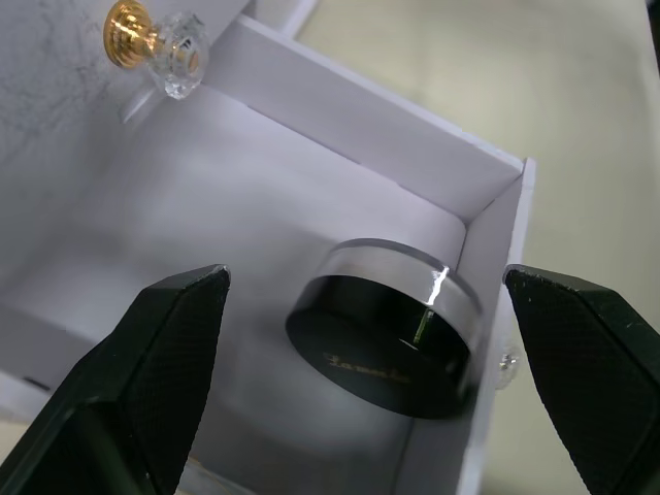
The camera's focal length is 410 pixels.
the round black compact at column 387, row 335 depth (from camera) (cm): 10.1
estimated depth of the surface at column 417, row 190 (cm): 18.2
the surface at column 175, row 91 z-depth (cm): 10.0
